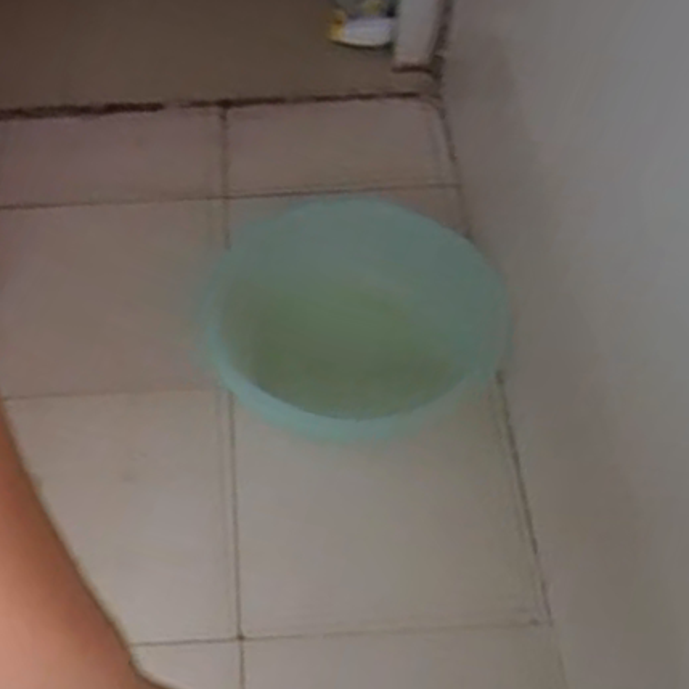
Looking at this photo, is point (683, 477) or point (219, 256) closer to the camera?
point (683, 477)

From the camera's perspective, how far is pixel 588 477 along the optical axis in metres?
1.085

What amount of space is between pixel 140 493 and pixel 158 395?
119mm

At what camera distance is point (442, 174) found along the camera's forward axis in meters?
1.415

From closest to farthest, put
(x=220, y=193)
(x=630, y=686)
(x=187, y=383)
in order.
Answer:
(x=630, y=686) → (x=187, y=383) → (x=220, y=193)

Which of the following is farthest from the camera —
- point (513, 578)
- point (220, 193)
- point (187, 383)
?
point (220, 193)

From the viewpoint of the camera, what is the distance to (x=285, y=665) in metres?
0.997

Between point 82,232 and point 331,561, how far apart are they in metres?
0.588

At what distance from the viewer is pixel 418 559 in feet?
3.456

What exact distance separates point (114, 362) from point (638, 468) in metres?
0.586

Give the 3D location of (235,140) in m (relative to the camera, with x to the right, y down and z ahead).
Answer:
(-0.155, -0.288, 1.499)

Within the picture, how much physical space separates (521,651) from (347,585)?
176 millimetres

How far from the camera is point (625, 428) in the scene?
113.8 cm

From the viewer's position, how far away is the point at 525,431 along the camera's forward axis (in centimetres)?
113.2

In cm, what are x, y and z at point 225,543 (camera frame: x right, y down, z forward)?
(-12.2, 20.5, 107.2)

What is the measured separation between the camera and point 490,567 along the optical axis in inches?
41.22

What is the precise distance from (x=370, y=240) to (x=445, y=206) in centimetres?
20.4

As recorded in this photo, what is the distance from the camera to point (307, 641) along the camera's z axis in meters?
1.009

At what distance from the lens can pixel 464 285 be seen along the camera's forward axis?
1.187 m

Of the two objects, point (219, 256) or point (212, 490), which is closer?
point (212, 490)

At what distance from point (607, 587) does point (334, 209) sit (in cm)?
53.7

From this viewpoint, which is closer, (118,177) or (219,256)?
(219,256)

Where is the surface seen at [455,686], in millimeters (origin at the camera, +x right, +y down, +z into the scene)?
(104, 321, 983)
